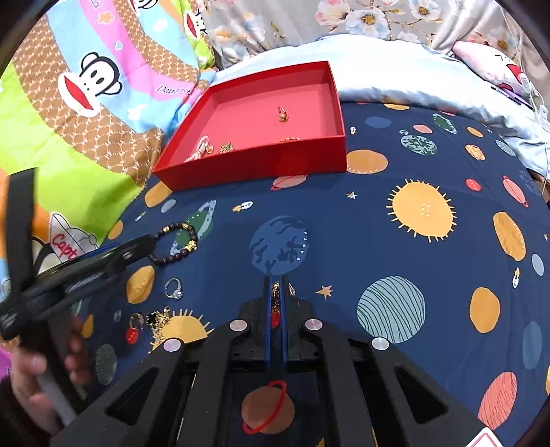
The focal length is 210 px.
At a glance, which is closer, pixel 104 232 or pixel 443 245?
pixel 443 245

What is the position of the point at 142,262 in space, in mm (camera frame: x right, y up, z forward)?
(-152, -36, 208)

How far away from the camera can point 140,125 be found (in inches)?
15.14

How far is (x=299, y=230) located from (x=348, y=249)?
0.045 metres

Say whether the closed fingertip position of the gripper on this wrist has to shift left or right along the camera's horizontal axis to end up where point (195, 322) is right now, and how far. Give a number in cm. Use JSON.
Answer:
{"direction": "left", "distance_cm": 6.6}

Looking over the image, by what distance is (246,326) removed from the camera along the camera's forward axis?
78mm

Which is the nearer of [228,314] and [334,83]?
[228,314]

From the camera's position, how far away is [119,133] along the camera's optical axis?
0.339 meters

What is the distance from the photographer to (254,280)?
0.163 meters

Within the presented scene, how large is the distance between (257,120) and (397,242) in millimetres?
273

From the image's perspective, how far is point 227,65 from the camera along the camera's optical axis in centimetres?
91.2

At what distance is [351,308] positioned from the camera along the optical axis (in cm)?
13.0

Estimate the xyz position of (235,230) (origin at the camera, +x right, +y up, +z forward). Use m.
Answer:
(-0.038, 0.000, 0.198)

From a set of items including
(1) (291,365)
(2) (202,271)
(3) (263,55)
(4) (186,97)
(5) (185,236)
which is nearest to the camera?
(1) (291,365)

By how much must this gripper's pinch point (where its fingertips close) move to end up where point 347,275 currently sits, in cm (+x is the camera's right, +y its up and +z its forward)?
(5.0, 0.5, 1.5)

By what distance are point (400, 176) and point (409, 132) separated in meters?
0.113

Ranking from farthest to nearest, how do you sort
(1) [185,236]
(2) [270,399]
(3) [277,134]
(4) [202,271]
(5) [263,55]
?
(5) [263,55], (3) [277,134], (1) [185,236], (4) [202,271], (2) [270,399]

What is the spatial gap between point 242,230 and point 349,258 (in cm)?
9.9

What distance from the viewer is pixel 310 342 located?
0.238ft

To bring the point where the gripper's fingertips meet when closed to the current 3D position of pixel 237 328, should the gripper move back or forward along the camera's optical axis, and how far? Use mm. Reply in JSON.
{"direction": "back", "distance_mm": 53}

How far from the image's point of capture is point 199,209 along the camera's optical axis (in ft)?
0.759

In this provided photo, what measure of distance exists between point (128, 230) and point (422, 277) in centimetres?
35.1

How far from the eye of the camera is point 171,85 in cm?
47.2

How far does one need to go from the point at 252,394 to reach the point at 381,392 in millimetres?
98

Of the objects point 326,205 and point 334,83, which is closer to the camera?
point 326,205

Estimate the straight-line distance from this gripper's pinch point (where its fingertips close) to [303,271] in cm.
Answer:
3.4

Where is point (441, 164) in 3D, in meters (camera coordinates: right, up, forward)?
(0.190, 0.077, 0.182)
